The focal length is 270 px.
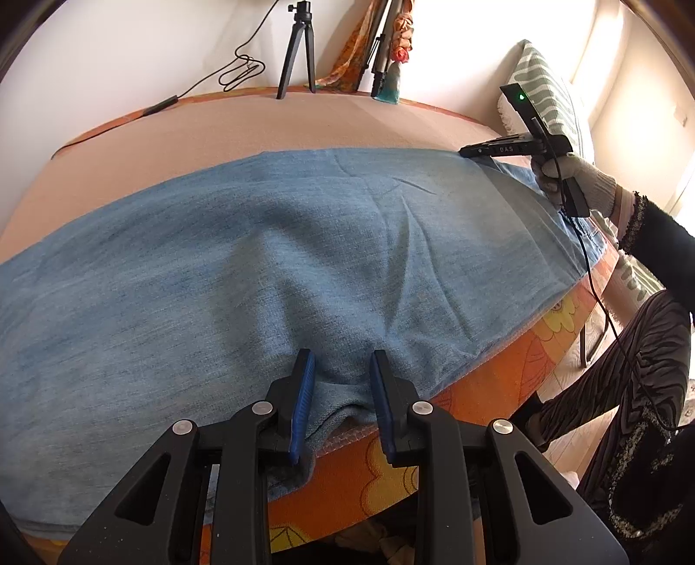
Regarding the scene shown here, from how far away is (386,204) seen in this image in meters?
0.192

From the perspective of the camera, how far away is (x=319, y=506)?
0.284 feet

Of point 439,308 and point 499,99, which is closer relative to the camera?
point 439,308

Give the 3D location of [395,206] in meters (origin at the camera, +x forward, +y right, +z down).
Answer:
(0.194, 0.040, -0.063)

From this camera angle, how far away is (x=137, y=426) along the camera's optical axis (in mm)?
82

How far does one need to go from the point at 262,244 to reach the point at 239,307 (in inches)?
1.46

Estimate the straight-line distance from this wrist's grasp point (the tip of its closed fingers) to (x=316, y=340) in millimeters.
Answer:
20

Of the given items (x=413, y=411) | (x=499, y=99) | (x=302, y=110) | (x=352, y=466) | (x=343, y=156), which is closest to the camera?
(x=413, y=411)

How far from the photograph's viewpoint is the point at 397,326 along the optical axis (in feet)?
0.446

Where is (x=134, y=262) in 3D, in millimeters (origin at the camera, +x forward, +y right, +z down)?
(121, -121, -15)

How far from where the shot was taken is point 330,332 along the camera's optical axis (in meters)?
0.121

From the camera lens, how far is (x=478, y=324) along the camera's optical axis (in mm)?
150

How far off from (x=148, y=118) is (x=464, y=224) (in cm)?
46.4

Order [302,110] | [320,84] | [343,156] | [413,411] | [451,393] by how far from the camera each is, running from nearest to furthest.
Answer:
[413,411]
[451,393]
[343,156]
[302,110]
[320,84]

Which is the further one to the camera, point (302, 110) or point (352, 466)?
point (302, 110)

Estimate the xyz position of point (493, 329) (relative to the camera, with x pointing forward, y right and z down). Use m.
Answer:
(0.151, 0.096, 0.026)

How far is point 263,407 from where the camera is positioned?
7.6 cm

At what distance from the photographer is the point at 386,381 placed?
9.3 cm

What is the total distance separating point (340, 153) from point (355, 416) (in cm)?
22.4

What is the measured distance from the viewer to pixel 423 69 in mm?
495

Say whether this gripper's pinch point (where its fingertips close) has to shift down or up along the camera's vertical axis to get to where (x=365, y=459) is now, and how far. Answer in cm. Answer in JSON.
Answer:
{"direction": "down", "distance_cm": 4.2}

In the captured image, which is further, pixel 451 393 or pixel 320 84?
pixel 320 84

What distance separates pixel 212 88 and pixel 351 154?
391 millimetres

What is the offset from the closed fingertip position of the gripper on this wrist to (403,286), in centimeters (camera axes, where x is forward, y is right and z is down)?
(2.0, 3.5, -3.6)

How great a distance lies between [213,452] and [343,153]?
25.2cm

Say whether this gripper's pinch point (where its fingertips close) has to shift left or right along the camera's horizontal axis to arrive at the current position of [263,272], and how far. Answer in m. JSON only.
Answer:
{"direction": "left", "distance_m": 0.039}

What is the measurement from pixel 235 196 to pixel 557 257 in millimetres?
310
